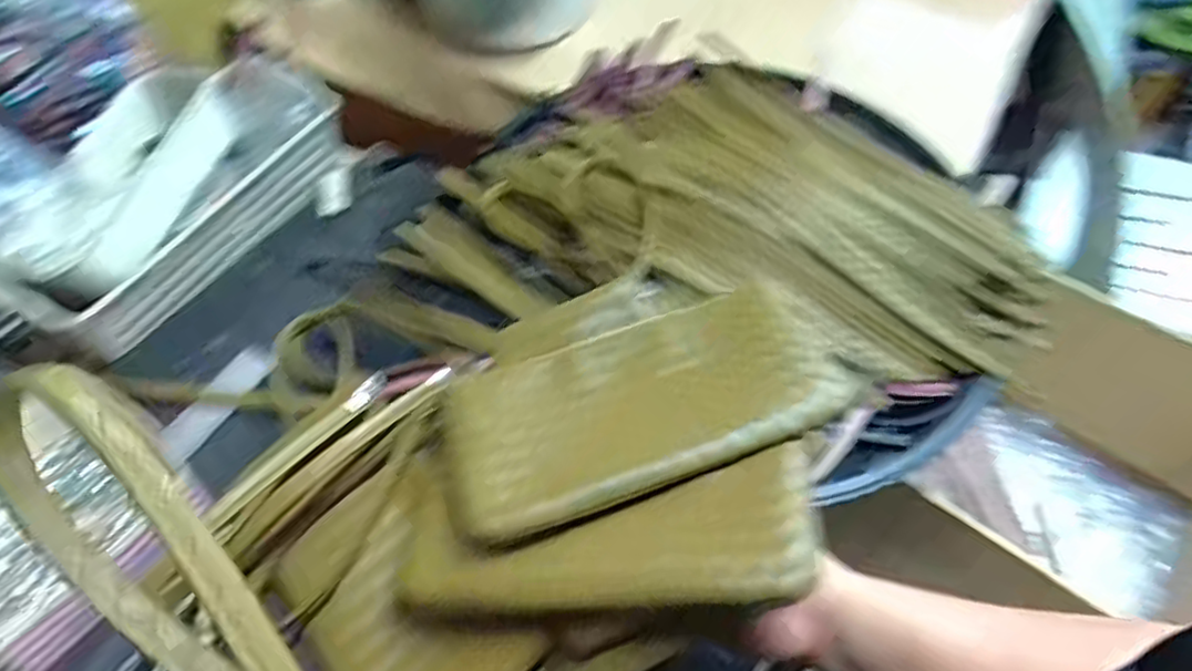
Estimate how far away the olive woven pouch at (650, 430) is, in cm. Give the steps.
Edges: (458, 514), (856, 375)
Real size: about 22.8 cm
Size in the image = sqrt((856 - 458)^2 + (514 - 375)^2) = 422 px
Focal length: about 730 px
Depth = focal length * real size / size in the image = 730 * 22.8 / 422 = 39.4 cm
